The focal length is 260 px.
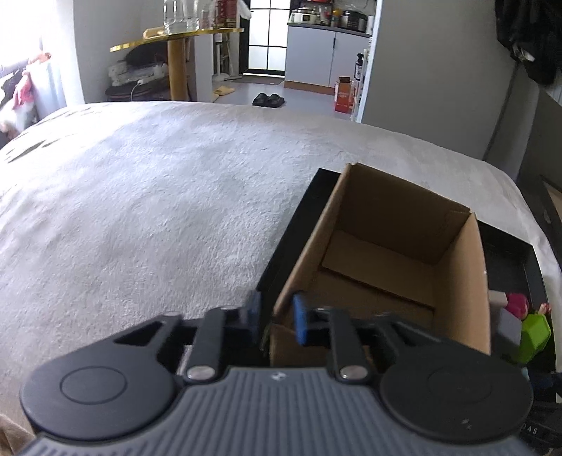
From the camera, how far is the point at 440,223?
232 mm

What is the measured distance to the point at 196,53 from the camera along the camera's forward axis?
1328mm

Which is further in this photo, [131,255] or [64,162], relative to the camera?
[64,162]

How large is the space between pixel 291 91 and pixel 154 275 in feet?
8.554

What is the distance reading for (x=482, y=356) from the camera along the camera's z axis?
0.171 ft

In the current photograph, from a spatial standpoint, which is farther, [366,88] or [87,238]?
[366,88]

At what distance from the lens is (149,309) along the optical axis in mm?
233

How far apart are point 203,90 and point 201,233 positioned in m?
1.707

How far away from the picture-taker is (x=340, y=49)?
2015 millimetres

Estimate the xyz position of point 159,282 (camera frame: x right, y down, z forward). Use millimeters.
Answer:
(-124, 52, 255)

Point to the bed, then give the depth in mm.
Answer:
(158, 196), 359 mm

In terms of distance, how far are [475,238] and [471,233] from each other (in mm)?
10

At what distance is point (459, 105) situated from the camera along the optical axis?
112.3 cm

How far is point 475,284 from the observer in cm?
16.5

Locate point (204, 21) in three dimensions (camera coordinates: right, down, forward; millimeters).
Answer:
(-319, -937, 834)

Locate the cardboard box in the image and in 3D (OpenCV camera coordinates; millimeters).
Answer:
(382, 266), at (113, 35, 260)

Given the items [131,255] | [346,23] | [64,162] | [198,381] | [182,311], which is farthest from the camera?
[346,23]

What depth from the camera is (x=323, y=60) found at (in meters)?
2.159

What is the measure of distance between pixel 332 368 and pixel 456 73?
1674 mm
